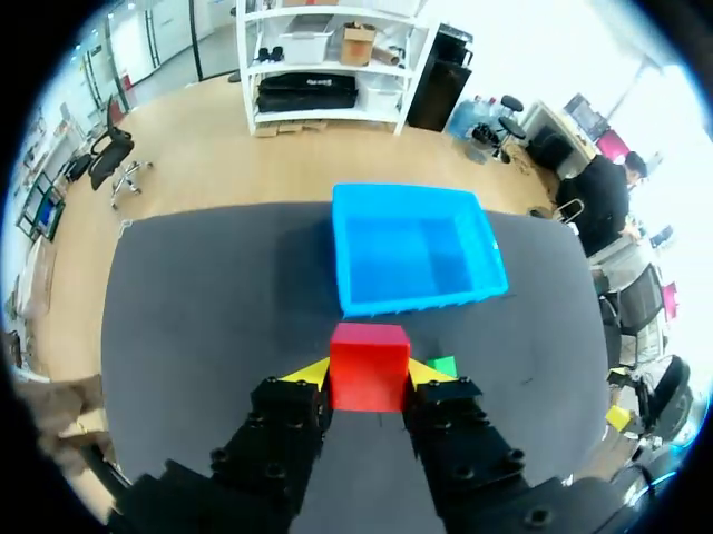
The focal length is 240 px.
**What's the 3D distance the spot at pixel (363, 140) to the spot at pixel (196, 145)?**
1.331 meters.

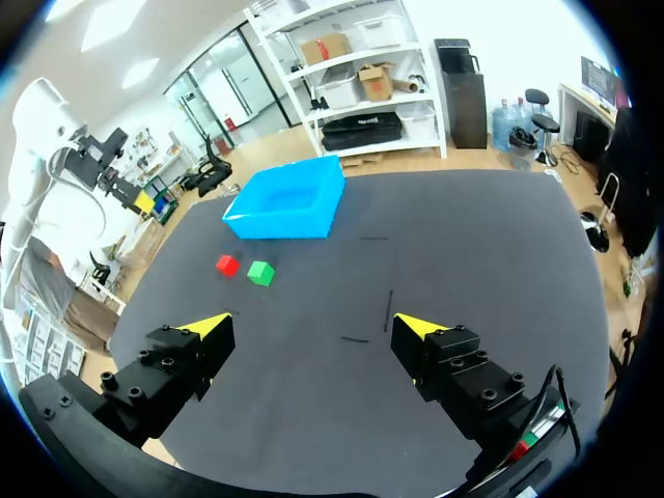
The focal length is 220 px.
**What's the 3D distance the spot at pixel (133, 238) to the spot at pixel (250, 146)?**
2.584 meters.

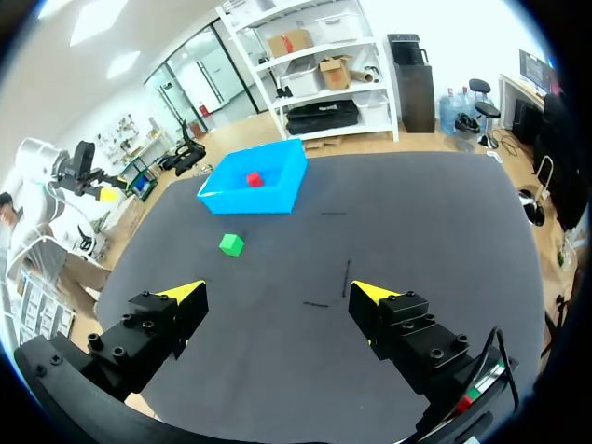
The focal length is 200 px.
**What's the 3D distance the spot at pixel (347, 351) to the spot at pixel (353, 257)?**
0.136 meters.

